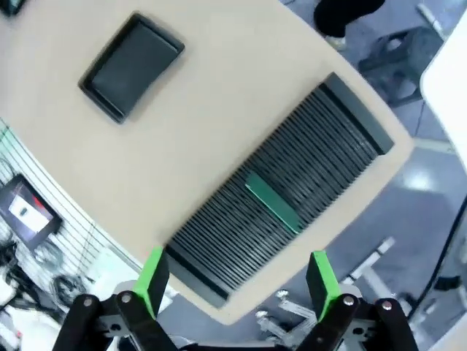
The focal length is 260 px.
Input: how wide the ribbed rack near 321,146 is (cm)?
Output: About 17.4 cm across.
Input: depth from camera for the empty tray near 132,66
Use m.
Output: Approximately 0.453 m.
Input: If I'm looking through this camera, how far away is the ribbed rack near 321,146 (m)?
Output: Looks like 0.454 m.
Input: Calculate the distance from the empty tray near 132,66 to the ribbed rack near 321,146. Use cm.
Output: Straight line: 39.3 cm.
